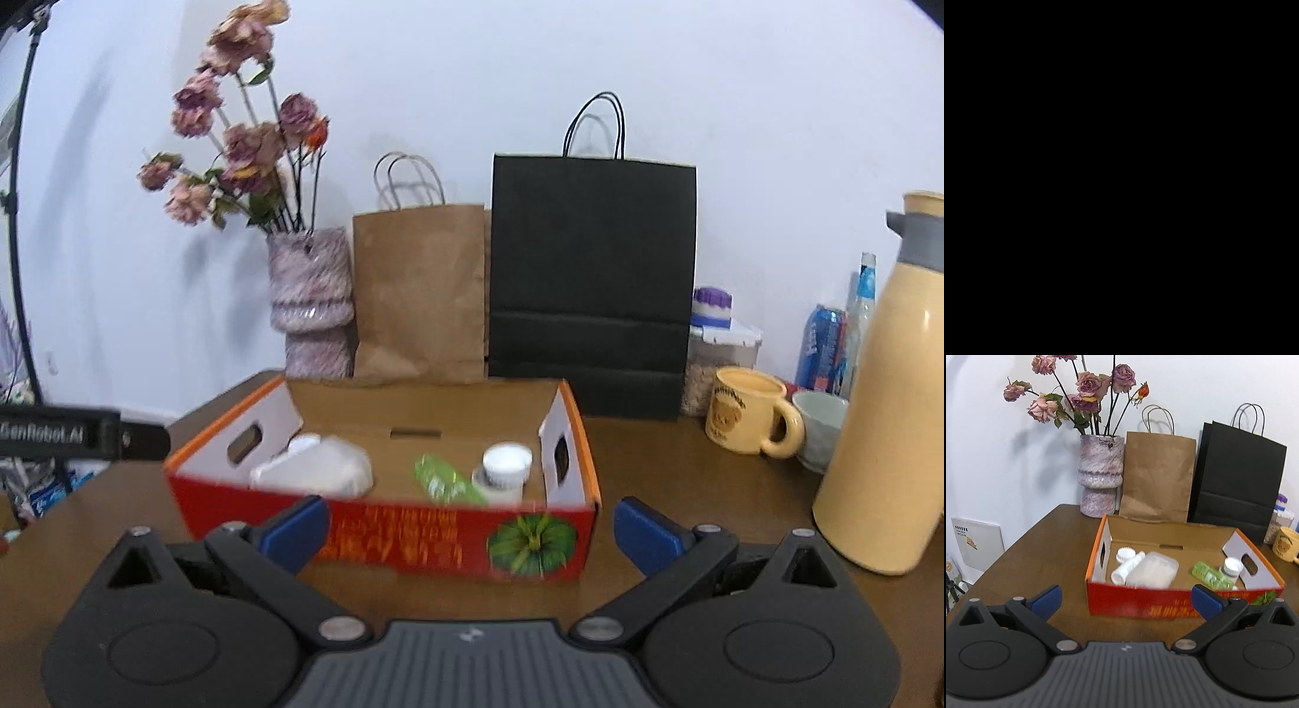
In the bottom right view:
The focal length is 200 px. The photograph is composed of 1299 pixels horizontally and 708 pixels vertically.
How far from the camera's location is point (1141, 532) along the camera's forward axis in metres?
0.470

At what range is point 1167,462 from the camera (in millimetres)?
546

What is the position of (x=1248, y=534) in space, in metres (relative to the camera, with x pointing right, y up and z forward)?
(0.385, -0.009, 0.536)

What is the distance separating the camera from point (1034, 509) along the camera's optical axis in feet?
2.486

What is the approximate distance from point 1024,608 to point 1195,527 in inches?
17.12

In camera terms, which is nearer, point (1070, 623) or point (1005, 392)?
point (1070, 623)

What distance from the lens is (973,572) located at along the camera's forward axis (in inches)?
40.18

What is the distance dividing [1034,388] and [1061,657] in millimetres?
795

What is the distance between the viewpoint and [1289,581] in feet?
1.232

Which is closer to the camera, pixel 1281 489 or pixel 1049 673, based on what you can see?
pixel 1049 673

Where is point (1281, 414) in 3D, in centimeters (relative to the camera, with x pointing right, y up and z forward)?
(53.9, 40.5, 44.5)

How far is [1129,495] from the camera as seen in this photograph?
0.615 metres

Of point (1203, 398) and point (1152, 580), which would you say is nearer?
point (1152, 580)

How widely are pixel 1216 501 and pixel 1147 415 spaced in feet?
1.075

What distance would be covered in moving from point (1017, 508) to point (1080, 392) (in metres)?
0.573

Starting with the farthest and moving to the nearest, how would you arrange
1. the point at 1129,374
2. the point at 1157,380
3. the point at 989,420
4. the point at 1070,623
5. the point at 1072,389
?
the point at 989,420 > the point at 1072,389 > the point at 1157,380 > the point at 1129,374 > the point at 1070,623

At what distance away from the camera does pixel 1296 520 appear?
0.594 m

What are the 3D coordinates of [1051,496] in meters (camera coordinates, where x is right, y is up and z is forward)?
(-0.267, 0.131, 0.720)

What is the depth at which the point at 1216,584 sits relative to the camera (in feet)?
1.089

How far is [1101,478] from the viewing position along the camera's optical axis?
534 mm

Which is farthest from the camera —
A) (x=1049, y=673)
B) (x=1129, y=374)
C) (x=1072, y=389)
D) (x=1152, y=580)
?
(x=1072, y=389)

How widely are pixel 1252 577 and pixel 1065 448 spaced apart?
26.02 inches

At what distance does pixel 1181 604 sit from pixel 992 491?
86.8cm
